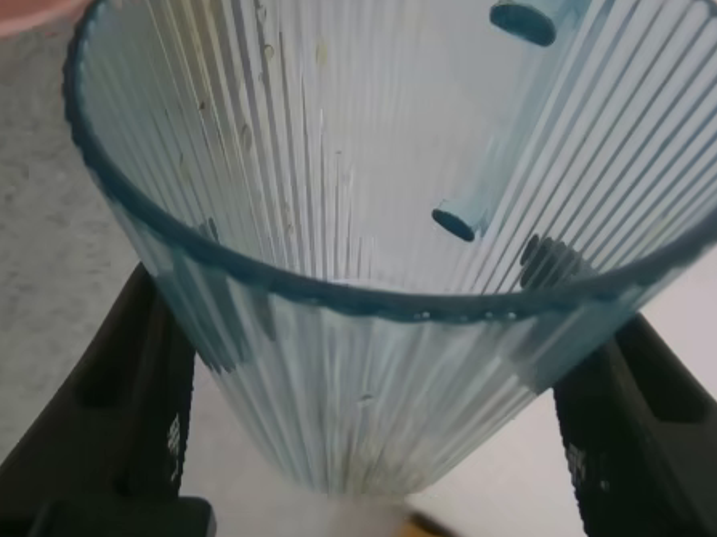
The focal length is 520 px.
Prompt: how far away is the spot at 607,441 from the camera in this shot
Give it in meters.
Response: About 0.088 m.

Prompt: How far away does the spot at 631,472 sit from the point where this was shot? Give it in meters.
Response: Roughly 0.081 m.

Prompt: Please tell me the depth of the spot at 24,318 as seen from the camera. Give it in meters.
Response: The spot at 24,318 sits about 0.245 m away.

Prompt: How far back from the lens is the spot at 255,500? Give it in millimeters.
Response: Looks like 510 mm.

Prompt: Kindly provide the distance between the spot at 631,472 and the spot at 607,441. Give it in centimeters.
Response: Somewhere around 0.7 cm.

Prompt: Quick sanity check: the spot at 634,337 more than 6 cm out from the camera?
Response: Yes

